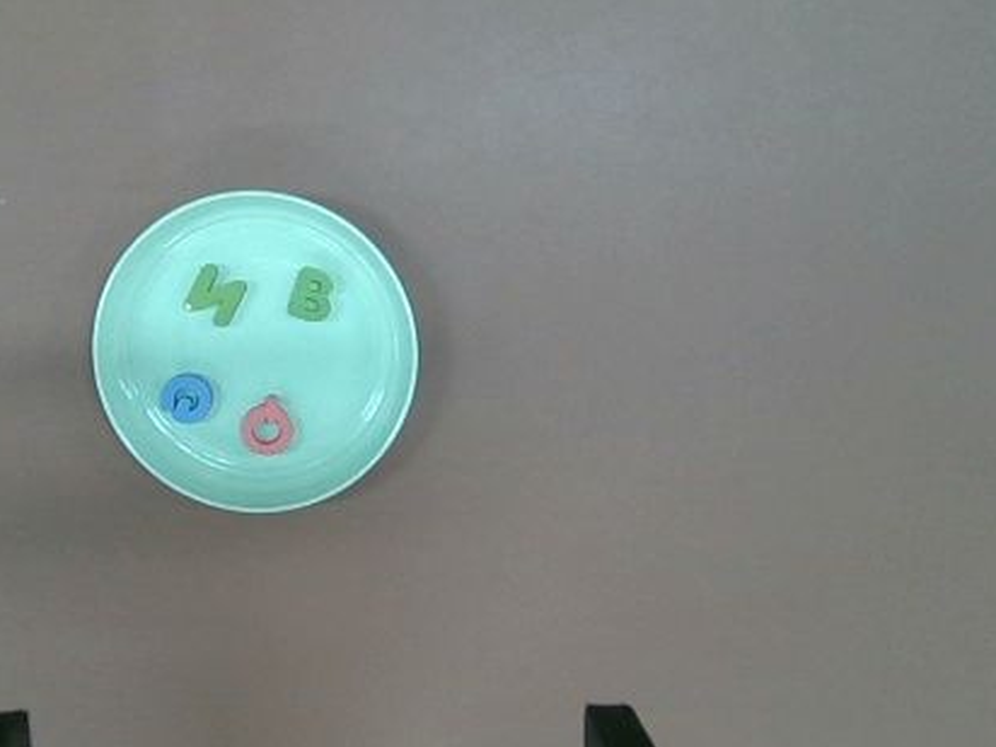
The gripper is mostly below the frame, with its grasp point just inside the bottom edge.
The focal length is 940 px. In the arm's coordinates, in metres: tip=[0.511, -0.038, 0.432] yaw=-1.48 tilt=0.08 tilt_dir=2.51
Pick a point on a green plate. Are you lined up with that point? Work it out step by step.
Green plate: pixel (354, 383)
Going straight down, the gripper lands at: (383, 357)
Gap right in the picture ≈ -0.019 m
Gap up in the picture ≈ -0.016 m
Picture right, in the arm's axes = (cos(yaw), sin(yaw)) = (cos(-1.48), sin(-1.48)) = (0.091, -0.996)
Picture up, in the arm's axes = (-sin(yaw), cos(yaw)) = (0.996, 0.091)
Move = gap right * picture right + gap up * picture up = -0.019 * (0.091, -0.996) + (-0.016) * (0.996, 0.091) = (-0.018, 0.017) m
Goal = tip + move = (0.511, -0.038) + (-0.018, 0.017) = (0.493, -0.021) m
Distance to move = sqrt((-0.018)^2 + 0.017^2) = 0.025 m
Lined up (within 0.02 m)? 0.025 >= 0.02, so no
